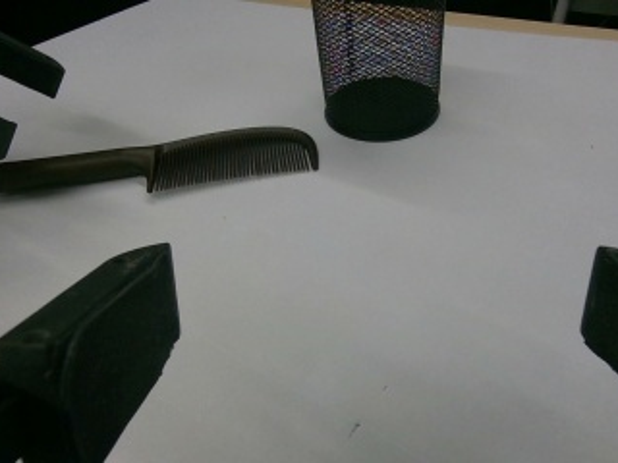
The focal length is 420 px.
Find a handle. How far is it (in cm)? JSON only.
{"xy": [89, 168], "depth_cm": 26.6}
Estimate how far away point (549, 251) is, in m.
0.202
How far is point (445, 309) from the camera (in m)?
0.185
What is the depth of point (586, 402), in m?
0.152
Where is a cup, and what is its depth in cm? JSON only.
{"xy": [379, 35], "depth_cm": 23.2}
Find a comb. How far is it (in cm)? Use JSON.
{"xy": [257, 151], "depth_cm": 27.6}
